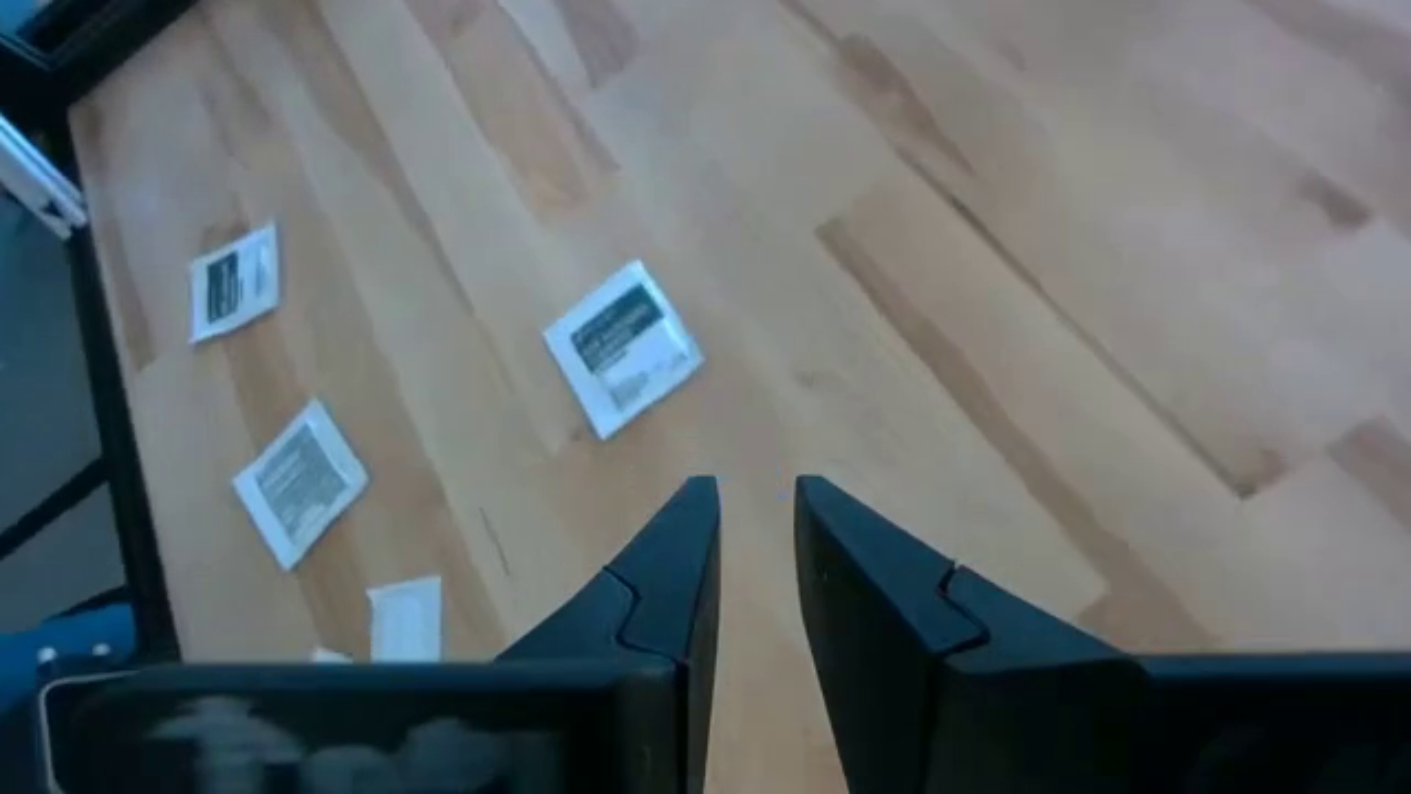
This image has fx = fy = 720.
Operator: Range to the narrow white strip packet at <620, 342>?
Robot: From where the picture was taken, the narrow white strip packet at <620, 342> is about 28.0 cm away.
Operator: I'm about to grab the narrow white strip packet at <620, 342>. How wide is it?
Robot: For the narrow white strip packet at <620, 342>, the width is 4.9 cm.
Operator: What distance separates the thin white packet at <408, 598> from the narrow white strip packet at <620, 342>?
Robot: Measured in 3D, the distance from the thin white packet at <408, 598> to the narrow white strip packet at <620, 342> is 12.9 cm.
